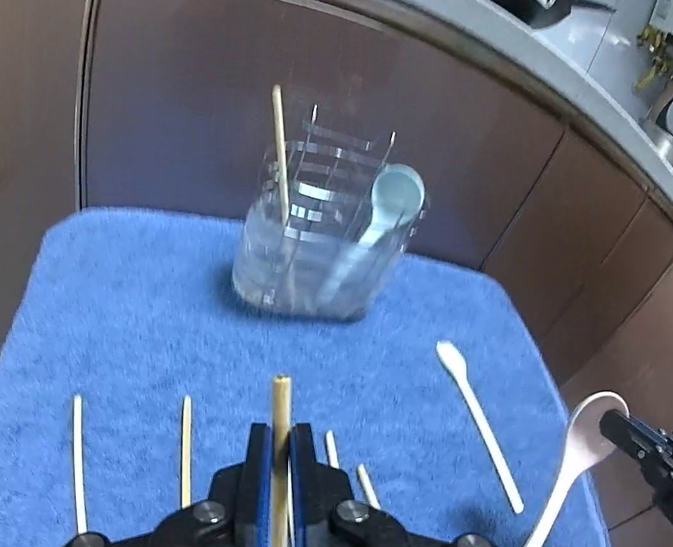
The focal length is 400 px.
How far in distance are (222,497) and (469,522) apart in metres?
0.27

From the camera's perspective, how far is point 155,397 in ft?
0.81

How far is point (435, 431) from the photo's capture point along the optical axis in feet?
1.04

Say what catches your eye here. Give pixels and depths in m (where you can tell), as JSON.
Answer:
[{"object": "chopstick", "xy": [280, 513]}, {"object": "towel", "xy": [133, 308], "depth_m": 0.298}]

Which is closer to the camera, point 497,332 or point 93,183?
point 93,183

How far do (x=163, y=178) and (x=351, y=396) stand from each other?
296 mm

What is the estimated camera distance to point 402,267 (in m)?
0.49

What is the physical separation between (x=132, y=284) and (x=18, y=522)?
0.22m

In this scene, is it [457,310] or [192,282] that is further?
[457,310]

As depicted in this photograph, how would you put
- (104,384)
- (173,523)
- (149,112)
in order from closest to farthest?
(173,523) → (104,384) → (149,112)

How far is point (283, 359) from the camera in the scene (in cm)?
31.8

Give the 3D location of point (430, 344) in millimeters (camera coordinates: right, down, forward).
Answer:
(99, 71, 399)

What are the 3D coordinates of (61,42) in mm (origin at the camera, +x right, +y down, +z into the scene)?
(-244, -235, 258)

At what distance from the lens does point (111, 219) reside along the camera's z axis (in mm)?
370

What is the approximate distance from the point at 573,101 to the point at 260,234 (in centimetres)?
42.7

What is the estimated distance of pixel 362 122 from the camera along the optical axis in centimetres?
39.9

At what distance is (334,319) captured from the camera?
1.226 feet

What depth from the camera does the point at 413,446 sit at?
0.30 meters
